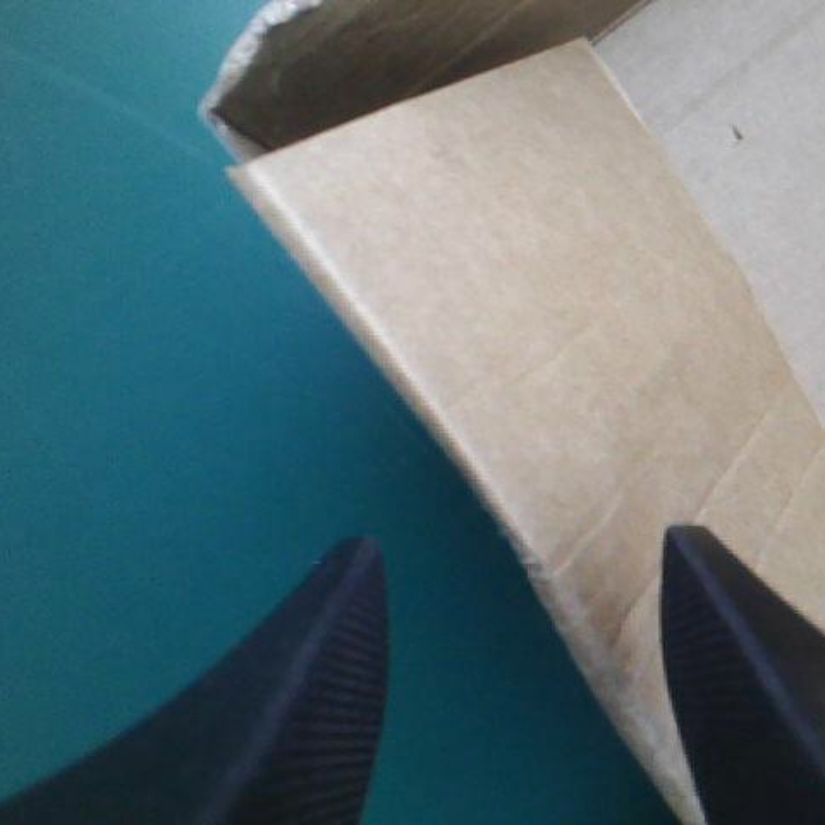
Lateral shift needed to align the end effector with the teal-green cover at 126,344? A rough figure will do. 108 mm left.
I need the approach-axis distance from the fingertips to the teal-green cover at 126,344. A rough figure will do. 126 mm.
